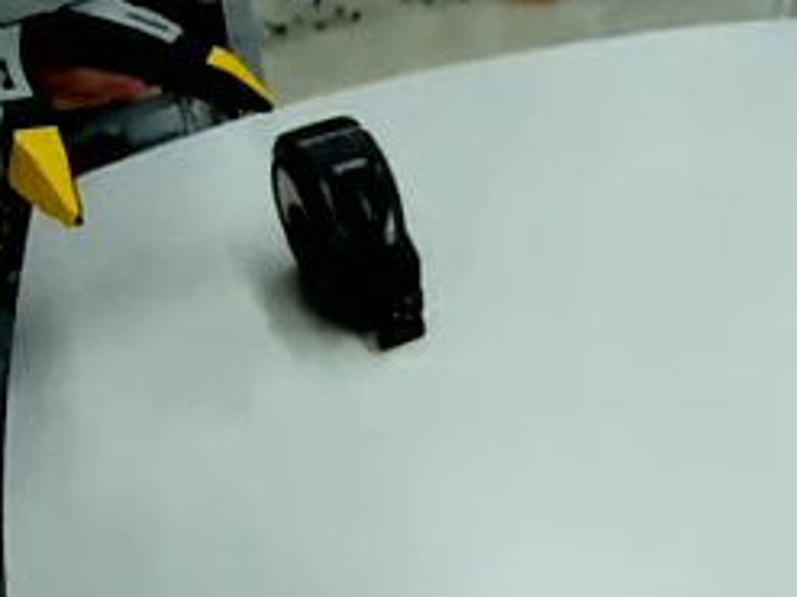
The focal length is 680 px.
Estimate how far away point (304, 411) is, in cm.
27.0
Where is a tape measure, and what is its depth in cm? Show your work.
Pixel: (330, 175)
Opposite edges: (313, 124), (384, 345)
Apparent size = √((384 - 313)² + (345 - 124)²) = 232 px
Actual size ≈ 10.7 cm
Depth = focal length × actual size / apparent size = 680 × 10.7 / 232 = 31.4 cm
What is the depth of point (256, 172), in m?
0.473
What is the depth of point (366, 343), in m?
0.302
